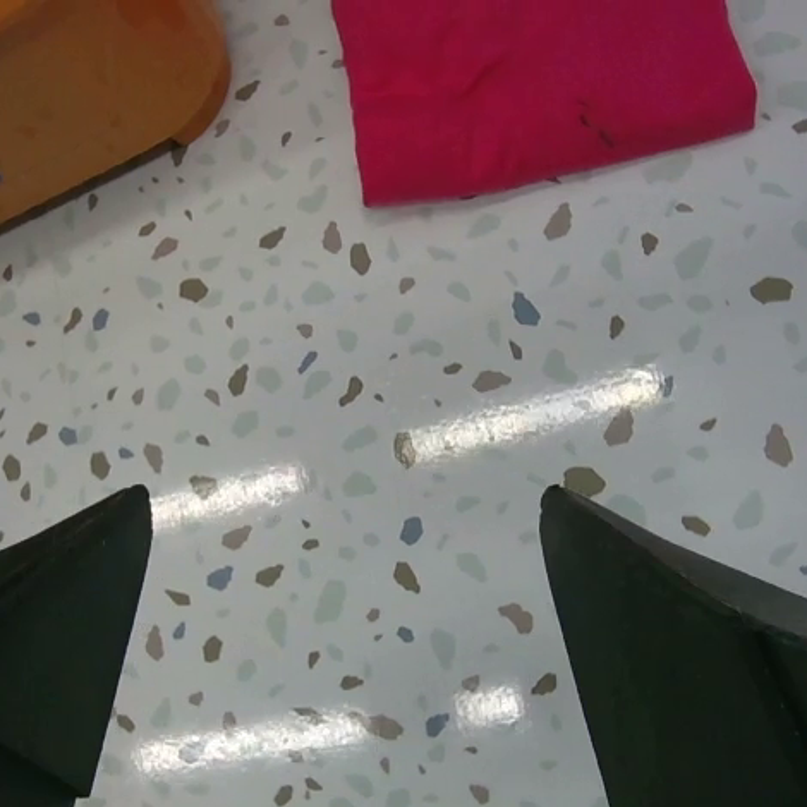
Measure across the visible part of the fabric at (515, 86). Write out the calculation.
True size ≈ 20.0 cm
Opposite edges: (353, 103), (744, 63)
Apparent size = √((744 − 353)² + (103 − 63)²) = 393 px
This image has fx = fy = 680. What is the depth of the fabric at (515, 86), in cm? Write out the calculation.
Depth = focal length × true size / apparent size = 680 × 20.0 / 393 = 34.6 cm
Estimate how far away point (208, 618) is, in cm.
40.5
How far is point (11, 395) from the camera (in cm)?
46.7
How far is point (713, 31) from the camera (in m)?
0.339
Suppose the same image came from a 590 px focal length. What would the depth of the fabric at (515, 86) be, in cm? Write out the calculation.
Depth = focal length × true size / apparent size = 590 × 20.0 / 393 = 30.0 cm
